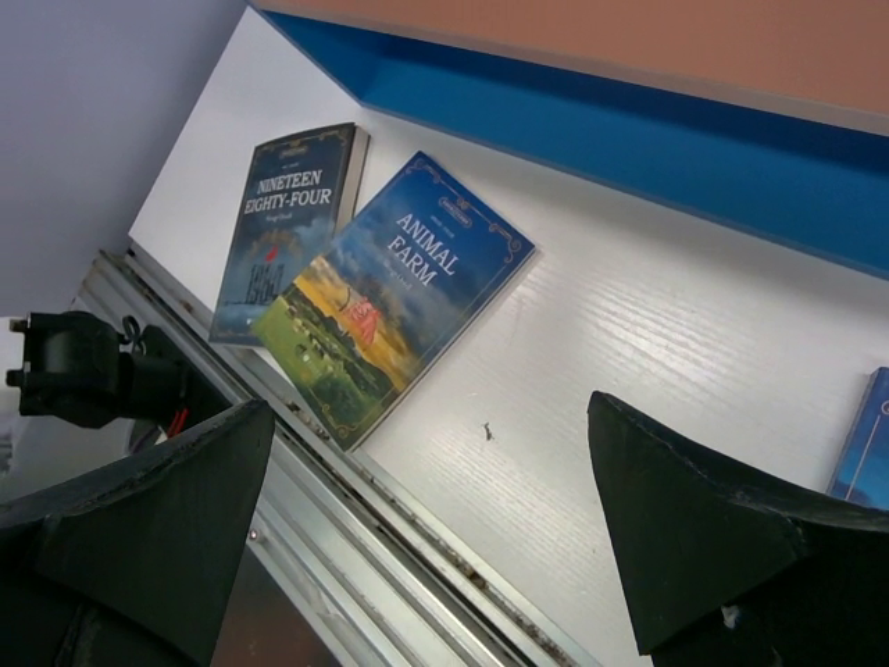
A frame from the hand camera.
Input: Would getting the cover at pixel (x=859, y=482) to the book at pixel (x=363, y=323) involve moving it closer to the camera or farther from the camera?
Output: farther
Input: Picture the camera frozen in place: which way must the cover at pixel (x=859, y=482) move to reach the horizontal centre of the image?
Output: left
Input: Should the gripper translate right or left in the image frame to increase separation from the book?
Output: right
